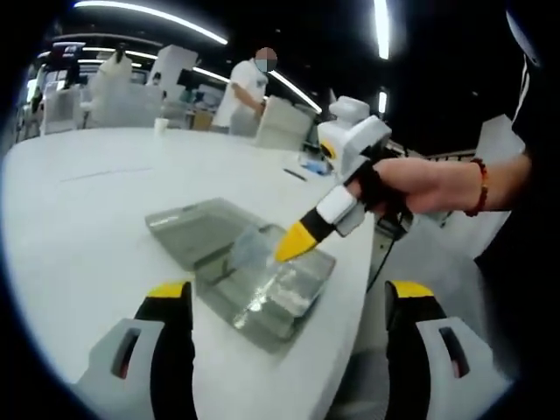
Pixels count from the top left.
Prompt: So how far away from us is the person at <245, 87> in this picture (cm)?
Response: 131.2 centimeters

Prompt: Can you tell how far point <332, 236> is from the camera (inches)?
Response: 17.2 inches

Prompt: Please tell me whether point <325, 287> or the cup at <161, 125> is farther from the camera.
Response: The cup at <161, 125>

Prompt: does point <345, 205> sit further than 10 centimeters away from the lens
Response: Yes

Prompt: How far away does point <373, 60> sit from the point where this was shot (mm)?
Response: 2478 millimeters

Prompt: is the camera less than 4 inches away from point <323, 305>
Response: No

